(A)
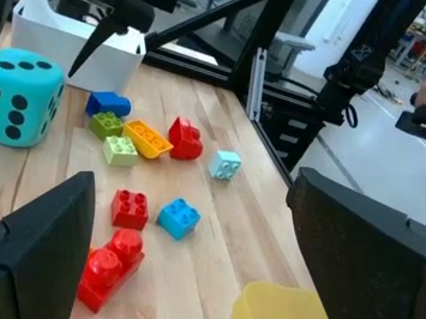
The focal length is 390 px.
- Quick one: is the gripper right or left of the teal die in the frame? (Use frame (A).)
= right
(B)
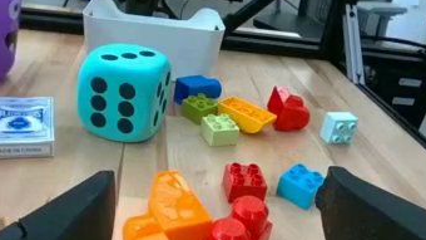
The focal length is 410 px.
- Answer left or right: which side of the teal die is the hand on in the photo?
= right
